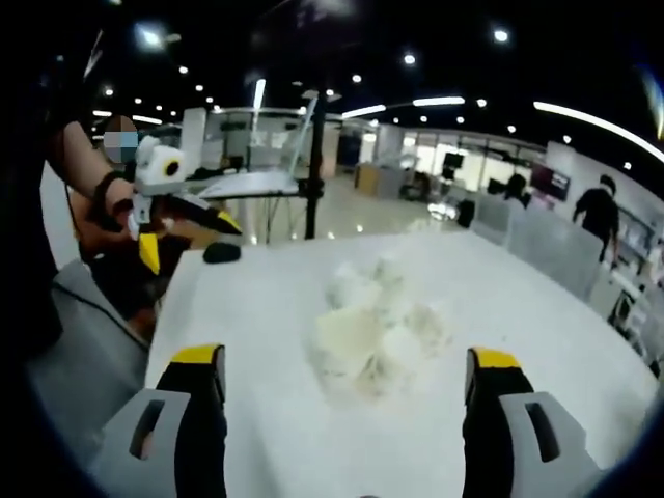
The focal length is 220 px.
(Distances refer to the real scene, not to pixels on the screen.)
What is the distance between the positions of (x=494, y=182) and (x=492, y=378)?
5.23 metres

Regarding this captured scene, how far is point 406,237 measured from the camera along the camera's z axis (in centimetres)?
76.0

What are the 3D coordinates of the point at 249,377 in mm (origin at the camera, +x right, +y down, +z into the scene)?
(-117, 156, 227)

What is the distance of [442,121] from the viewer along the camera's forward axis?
13.677ft

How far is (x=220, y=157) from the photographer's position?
15.248ft

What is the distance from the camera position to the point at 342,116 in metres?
4.77

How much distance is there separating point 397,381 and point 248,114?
6111mm

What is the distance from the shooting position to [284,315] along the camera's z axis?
0.34m

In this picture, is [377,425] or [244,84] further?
[244,84]

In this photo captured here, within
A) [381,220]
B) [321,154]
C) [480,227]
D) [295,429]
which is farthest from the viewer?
[381,220]

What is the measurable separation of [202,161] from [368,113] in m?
4.38

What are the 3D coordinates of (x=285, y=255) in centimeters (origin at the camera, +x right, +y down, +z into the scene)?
(-14.1, 0.7, 53.2)

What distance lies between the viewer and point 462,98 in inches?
113.85

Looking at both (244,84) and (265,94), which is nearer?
(244,84)

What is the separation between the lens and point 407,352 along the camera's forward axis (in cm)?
20.4

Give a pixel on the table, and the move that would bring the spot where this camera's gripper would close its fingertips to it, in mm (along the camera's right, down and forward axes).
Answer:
[259,311], offset (-150, 43, 213)

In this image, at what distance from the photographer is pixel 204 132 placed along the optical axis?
420.7 centimetres

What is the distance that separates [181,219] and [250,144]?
18.455 feet

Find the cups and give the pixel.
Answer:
[379, 332]
